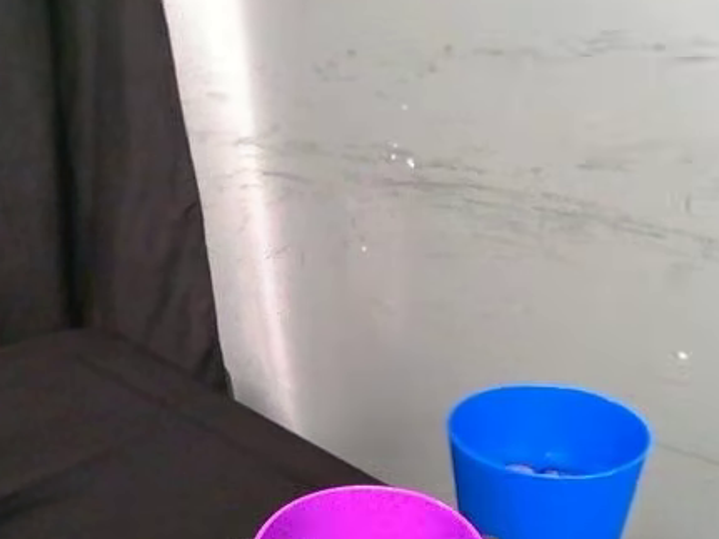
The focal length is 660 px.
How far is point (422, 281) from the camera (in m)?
0.784
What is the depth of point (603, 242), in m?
0.589
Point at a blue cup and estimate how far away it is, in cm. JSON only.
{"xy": [546, 458], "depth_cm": 24.8}
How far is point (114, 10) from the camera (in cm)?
80.1
